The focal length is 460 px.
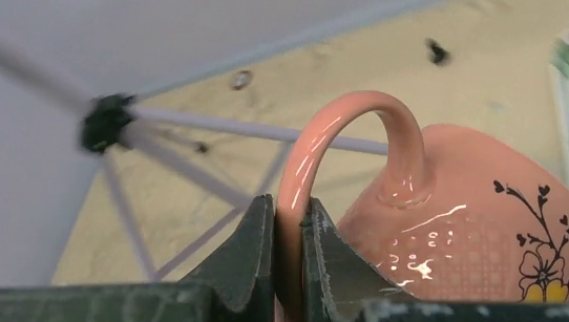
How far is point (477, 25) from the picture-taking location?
20.91 inches

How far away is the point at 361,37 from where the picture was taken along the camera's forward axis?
2.110ft

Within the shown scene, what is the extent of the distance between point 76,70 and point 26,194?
0.919ft

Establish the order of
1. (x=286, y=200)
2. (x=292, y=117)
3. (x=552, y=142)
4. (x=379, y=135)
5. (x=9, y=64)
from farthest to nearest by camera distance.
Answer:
1. (x=292, y=117)
2. (x=379, y=135)
3. (x=552, y=142)
4. (x=9, y=64)
5. (x=286, y=200)

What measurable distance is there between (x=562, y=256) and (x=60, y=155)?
38.29 inches

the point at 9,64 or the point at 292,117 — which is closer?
the point at 9,64

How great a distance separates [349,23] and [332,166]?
0.242m

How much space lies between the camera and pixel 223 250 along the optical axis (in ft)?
0.315

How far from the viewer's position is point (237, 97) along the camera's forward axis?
75.7cm

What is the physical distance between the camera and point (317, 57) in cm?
68.2

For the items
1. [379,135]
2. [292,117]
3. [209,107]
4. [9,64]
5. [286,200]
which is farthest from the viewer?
[209,107]

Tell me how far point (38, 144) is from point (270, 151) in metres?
0.540

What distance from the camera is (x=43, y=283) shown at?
34.92 inches

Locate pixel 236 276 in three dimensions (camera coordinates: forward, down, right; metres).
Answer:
(0.083, 0.021, -0.009)

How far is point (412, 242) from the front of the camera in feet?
0.445

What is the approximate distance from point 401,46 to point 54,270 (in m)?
0.772

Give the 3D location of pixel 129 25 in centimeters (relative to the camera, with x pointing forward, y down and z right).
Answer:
(80.6, -24.0, -27.4)

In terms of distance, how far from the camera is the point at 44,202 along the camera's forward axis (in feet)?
2.978

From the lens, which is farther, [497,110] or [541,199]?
[497,110]

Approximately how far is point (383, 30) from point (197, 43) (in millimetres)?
346

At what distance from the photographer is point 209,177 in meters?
0.503

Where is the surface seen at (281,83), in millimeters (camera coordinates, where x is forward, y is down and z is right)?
(704, -120, -4)

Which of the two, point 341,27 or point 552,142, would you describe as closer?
point 552,142
